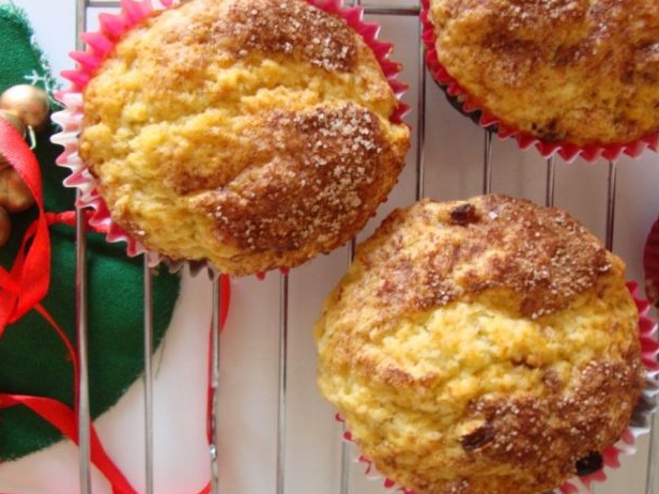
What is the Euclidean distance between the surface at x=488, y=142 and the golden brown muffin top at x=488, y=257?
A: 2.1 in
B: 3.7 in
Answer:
A
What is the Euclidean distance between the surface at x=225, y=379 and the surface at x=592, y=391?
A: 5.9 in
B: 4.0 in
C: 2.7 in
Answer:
B
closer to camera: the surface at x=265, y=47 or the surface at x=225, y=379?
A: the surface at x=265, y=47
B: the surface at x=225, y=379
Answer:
A
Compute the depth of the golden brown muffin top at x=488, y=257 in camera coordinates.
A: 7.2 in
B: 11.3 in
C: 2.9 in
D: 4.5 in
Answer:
B
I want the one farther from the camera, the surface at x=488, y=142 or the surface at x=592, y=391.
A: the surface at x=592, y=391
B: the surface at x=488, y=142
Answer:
B
